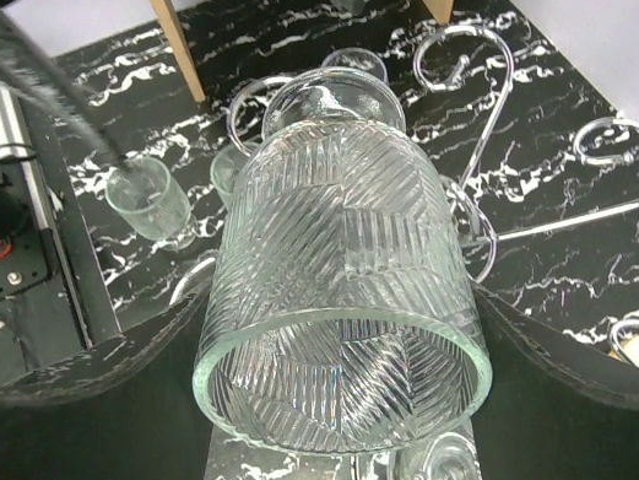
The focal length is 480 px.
Query: Give the depth of pixel (x=288, y=219) relative to the camera.
[A] 18.5 cm
[B] 11.3 cm
Result: [B]
Query: Give the depth of pixel (x=367, y=244) relative to the camera.
[A] 5.1 cm
[B] 2.5 cm
[C] 1.2 cm
[D] 10.4 cm
Result: [D]
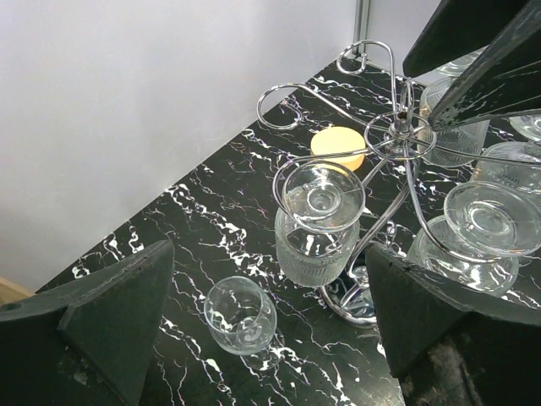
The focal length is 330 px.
Query: Give the depth of pixel (x=226, y=176) relative to the camera.
[A] 29.0 cm
[B] 70.7 cm
[C] 110.5 cm
[D] 45.3 cm
Result: [B]
Query: Give the depth of pixel (x=388, y=262) relative to the camera.
[A] 12.0 cm
[B] 24.4 cm
Result: [A]
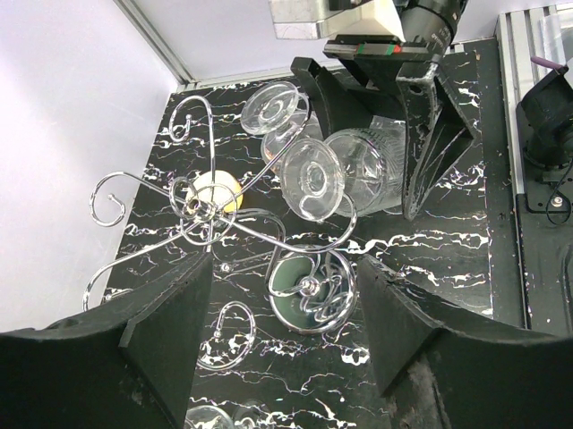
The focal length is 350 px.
Query: Give the depth of pixel (x=544, y=281) relative to the camera.
[A] 26.0 cm
[B] 47.2 cm
Result: [B]
Query: Give the depth of pixel (x=448, y=206) relative to the camera.
[A] 55.7 cm
[B] 30.7 cm
[C] 16.9 cm
[D] 100.9 cm
Result: [A]
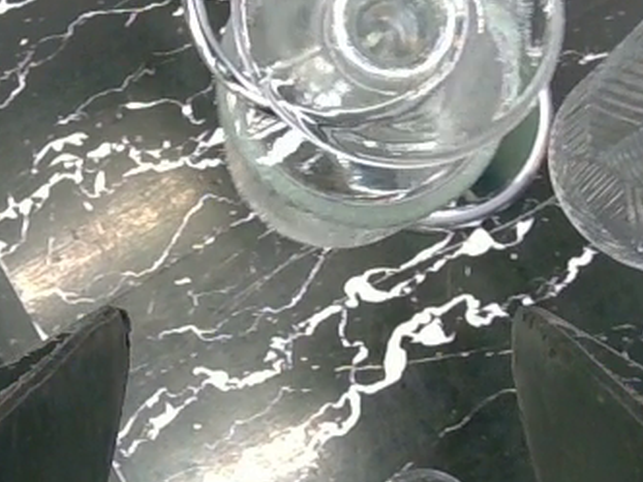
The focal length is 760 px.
Query: Give the depth of pixel (x=103, y=421) relative to the camera.
[A] 8.6 cm
[B] 13.1 cm
Result: [B]
Query: Give the depth of pixel (x=568, y=254) relative to the camera.
[A] 85.4 cm
[B] 45.8 cm
Result: [B]
